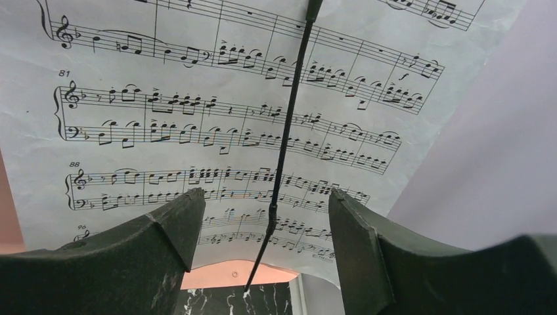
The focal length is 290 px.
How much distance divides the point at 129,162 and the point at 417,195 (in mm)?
456

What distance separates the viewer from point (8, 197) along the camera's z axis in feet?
0.50

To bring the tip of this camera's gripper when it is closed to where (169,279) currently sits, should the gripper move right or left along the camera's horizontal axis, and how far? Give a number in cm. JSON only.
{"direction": "left", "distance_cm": 3.1}

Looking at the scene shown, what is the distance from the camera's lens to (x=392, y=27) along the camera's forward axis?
0.442ft

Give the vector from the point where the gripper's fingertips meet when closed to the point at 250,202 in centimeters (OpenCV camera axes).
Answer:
(-1.1, 1.0, 3.9)

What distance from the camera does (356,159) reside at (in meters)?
0.17

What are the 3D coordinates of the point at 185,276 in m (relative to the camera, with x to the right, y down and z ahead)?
(-0.066, 0.082, 0.201)

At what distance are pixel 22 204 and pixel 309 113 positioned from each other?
0.473 feet

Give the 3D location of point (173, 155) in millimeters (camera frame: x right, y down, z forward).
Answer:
(-55, -2, 148)

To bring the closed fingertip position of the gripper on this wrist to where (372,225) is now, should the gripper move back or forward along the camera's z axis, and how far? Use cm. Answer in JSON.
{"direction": "back", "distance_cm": 5.7}

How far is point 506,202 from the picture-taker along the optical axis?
0.35m

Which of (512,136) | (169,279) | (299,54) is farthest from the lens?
(512,136)

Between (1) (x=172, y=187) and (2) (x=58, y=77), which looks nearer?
(2) (x=58, y=77)

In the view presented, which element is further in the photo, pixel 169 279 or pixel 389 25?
pixel 389 25

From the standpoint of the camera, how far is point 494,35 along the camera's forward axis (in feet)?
0.45

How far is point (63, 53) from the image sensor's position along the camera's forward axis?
0.11 meters

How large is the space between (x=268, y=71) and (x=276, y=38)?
0.61 inches

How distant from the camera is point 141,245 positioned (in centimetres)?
8.1

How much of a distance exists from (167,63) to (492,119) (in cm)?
42.8

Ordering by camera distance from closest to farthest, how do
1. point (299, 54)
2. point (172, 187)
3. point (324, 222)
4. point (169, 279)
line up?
1. point (169, 279)
2. point (299, 54)
3. point (172, 187)
4. point (324, 222)

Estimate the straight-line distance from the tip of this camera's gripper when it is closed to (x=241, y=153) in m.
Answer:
0.03

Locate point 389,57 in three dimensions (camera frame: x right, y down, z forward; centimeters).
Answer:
(5.6, -5.2, 14.3)

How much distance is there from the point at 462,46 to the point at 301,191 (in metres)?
0.12

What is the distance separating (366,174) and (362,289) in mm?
97

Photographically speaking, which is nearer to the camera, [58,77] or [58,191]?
[58,77]

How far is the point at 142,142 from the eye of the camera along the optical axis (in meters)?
0.14

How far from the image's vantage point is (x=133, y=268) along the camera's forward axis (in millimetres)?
76
